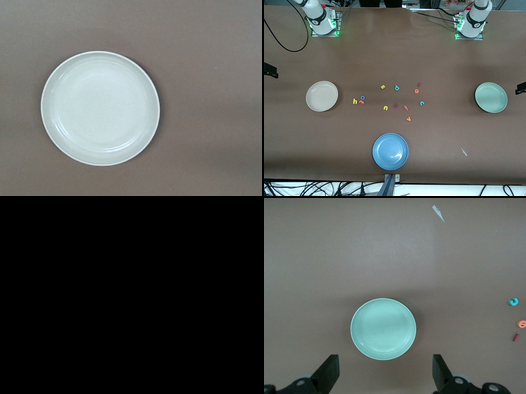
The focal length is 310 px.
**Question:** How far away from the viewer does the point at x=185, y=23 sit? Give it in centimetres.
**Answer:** 50.3 cm

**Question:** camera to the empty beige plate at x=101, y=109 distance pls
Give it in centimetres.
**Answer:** 54.0 cm

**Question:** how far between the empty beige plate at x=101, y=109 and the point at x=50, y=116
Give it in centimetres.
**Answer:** 8.6 cm

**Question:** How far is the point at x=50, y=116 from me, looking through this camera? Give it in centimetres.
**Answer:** 53.8 cm

